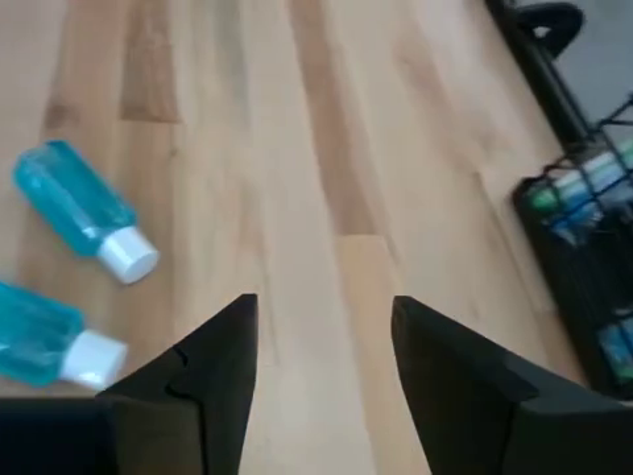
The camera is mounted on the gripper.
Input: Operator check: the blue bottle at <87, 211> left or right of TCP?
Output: Left.
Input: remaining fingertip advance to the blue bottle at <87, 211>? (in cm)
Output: Approx. 11.5 cm.
